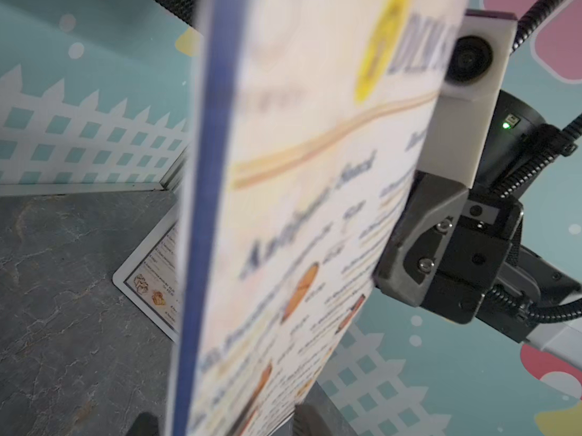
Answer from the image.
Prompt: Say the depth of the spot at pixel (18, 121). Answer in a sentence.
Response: The depth is 40.1 cm.

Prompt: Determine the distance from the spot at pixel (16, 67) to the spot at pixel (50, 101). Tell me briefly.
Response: Just about 6.8 cm.

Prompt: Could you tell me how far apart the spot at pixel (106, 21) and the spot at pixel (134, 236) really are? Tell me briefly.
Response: Roughly 30.9 cm in a straight line.

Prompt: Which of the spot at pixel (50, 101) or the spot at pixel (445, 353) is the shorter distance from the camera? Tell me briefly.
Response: The spot at pixel (50, 101), by the look of it.

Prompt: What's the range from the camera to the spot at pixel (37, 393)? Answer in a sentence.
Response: The spot at pixel (37, 393) sits about 29.7 cm away.

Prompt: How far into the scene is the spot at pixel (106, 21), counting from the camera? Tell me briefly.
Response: About 41.1 cm.

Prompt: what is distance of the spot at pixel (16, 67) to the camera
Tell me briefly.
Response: About 35.4 cm.

